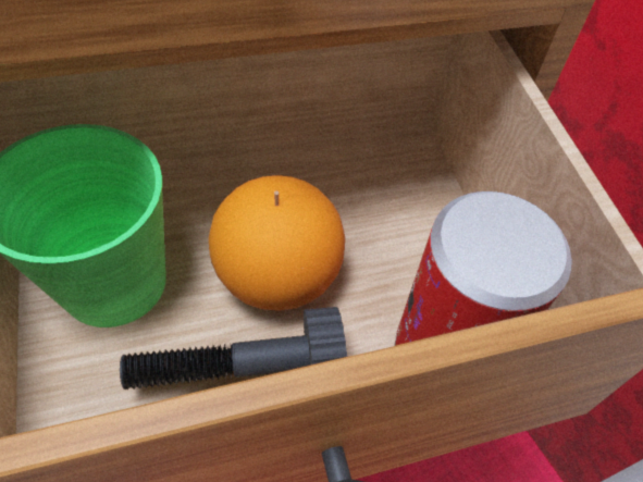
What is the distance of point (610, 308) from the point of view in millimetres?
221

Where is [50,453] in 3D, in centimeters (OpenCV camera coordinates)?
(-8.2, 6.5, 18.4)

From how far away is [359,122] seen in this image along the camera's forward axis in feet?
1.522

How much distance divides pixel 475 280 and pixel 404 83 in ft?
0.760

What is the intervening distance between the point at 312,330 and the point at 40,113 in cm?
22.6

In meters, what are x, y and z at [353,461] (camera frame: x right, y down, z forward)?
(0.016, 0.108, 0.287)

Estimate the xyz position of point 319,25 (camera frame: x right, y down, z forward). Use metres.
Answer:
(-0.001, -0.098, 0.272)

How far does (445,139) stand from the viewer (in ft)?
1.494

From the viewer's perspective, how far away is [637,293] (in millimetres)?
226

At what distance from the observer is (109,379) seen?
348 mm

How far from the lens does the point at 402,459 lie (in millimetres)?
313

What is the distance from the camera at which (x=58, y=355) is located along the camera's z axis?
355 millimetres

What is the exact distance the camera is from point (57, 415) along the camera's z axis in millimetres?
335

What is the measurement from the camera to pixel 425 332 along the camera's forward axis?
300 mm

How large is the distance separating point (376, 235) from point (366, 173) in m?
0.058

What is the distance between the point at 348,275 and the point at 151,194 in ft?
0.444

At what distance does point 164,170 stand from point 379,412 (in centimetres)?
27.6
